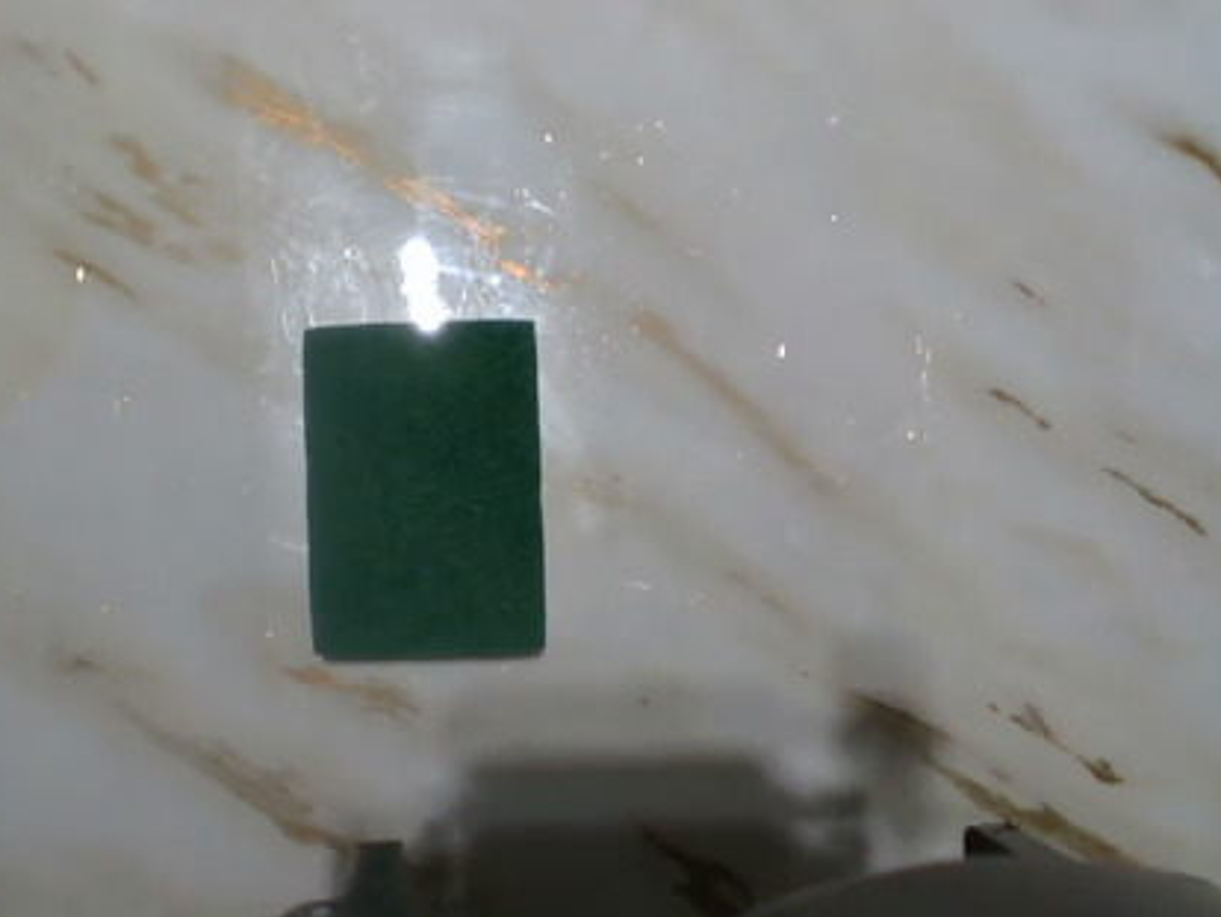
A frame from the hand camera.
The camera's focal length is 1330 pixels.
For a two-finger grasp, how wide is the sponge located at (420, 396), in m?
0.069
